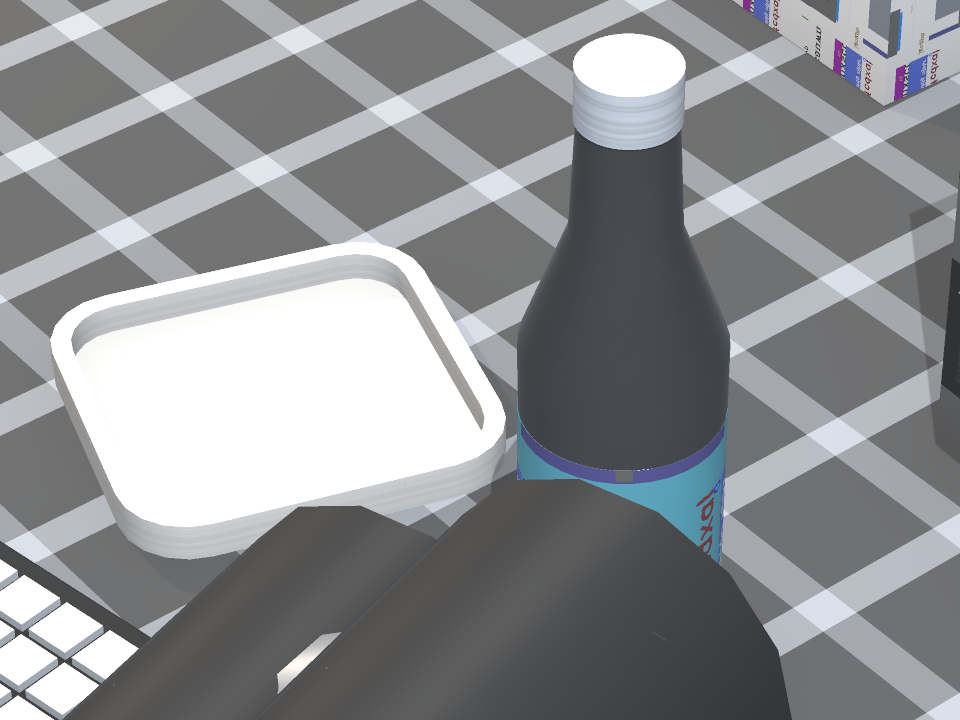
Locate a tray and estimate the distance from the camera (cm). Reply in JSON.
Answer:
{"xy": [275, 397], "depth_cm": 126.1}

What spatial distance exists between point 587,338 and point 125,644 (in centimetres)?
19.7

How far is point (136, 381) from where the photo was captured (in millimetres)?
1268

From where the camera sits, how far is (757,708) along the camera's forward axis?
0.796 m

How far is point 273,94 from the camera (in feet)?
4.607

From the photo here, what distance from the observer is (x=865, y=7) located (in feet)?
4.528

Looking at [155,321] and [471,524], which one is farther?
[155,321]

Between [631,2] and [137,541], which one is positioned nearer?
[137,541]

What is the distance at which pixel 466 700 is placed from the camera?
753mm

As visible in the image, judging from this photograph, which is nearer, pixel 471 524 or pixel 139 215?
pixel 471 524

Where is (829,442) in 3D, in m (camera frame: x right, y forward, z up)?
(0.115, 1.246, -0.027)

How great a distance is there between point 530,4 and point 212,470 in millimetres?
297

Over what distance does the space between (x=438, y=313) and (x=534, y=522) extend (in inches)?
19.17

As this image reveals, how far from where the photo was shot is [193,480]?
4.031ft

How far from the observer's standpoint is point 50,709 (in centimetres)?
112.8

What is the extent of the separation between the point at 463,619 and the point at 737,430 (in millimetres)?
488

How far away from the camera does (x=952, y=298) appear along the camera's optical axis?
120.4 centimetres

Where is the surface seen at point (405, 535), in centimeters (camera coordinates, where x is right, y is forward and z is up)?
(-1.7, 84.6, -3.9)
